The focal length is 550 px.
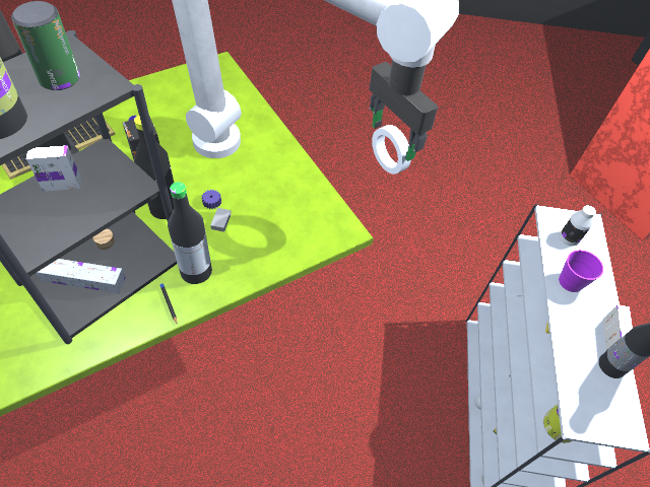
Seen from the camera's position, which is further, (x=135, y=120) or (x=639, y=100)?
(x=639, y=100)

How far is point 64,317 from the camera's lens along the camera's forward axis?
1.206 meters

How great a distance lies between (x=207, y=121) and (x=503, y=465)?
1207mm

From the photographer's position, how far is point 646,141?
2.154 metres

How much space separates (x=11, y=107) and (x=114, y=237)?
56.3 centimetres

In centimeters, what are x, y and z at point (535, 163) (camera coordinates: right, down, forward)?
(97.2, -36.8, 257.2)

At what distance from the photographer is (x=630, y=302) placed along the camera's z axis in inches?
85.06

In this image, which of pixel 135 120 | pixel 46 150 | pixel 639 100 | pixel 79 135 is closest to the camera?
pixel 46 150

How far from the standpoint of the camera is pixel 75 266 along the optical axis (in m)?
1.237

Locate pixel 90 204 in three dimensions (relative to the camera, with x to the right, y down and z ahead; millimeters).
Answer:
(-464, -77, 1077)

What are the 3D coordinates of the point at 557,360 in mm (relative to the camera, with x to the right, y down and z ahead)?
(518, 262, 1247)

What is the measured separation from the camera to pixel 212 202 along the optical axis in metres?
1.413

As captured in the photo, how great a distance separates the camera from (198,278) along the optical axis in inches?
50.31

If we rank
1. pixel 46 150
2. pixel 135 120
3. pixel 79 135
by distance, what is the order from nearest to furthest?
pixel 46 150, pixel 135 120, pixel 79 135

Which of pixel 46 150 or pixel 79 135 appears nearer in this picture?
pixel 46 150

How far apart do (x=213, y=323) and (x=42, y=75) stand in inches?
49.17

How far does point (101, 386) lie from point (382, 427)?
0.943m

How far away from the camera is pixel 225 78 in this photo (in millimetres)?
1739

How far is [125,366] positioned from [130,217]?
0.711m

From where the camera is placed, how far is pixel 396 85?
41.05 inches

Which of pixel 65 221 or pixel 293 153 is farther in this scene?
pixel 293 153

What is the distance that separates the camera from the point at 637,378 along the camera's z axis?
1975 millimetres

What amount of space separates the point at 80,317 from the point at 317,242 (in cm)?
57.8
